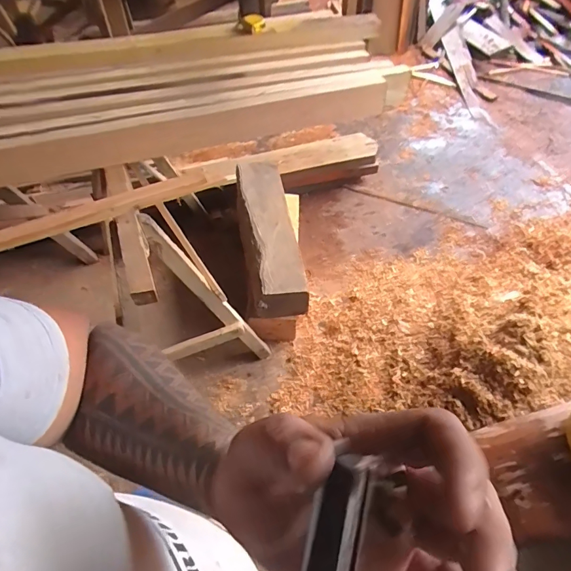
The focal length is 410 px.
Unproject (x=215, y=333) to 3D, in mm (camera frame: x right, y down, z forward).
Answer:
(-244, 167, 1430)

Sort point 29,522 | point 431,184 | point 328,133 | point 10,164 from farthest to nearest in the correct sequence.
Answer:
point 328,133, point 431,184, point 10,164, point 29,522

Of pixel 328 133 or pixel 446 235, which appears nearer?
pixel 446 235

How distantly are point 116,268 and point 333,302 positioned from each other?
38.84 inches

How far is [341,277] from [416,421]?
1.75m

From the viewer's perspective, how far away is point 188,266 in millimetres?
1228

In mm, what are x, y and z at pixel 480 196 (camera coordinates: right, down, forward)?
(1084, -492, 2292)

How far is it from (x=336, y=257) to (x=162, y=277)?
2.738 ft

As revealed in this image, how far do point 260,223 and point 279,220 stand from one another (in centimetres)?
7.8

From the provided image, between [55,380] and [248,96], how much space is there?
1.12m

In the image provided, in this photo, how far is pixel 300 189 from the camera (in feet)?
7.24

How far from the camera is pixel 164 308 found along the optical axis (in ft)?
6.34

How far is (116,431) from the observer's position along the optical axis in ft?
1.03

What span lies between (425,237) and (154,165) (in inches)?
55.89

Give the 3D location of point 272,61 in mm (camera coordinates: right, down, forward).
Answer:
(-41, -719, 1329)

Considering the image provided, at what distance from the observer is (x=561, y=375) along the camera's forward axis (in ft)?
4.33

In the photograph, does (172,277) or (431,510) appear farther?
(172,277)

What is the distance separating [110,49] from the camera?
47.09 inches

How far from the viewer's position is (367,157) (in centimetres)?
219.4

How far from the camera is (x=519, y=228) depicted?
2.14 m

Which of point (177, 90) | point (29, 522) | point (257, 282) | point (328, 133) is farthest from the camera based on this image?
point (328, 133)

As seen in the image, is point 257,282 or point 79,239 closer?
point 257,282

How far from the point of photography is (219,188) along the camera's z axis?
2002 mm
